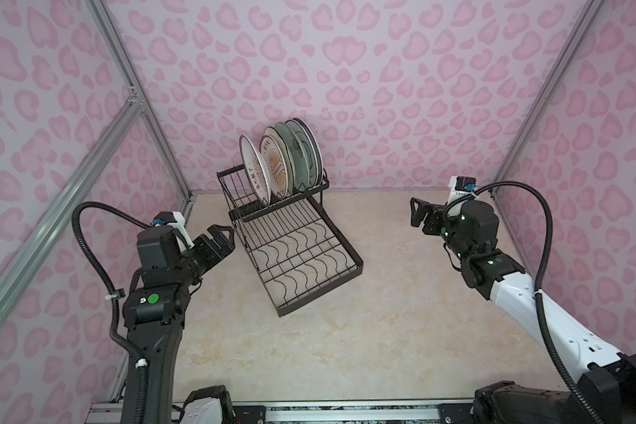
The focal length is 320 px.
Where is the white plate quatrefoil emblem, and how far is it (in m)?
(313, 178), 0.884 m
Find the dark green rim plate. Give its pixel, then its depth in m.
(320, 167), 0.856 m
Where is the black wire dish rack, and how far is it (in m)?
(307, 254), 1.035 m
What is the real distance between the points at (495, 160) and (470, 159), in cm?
8.9
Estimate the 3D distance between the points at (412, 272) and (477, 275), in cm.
43.4
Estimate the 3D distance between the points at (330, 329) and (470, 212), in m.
0.503
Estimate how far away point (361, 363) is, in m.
0.839
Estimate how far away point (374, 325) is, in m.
0.904
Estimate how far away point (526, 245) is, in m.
1.105
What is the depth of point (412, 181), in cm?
124.9
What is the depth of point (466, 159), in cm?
116.8
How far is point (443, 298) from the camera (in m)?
0.951
